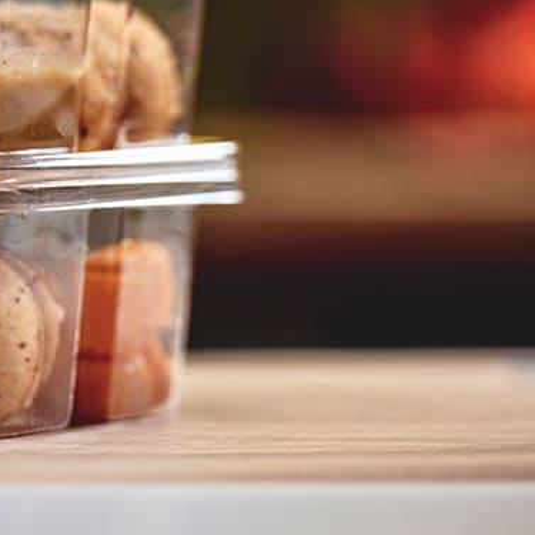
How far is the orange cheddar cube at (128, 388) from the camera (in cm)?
59.2
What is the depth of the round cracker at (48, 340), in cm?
56.1
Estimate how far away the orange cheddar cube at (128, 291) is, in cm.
59.6
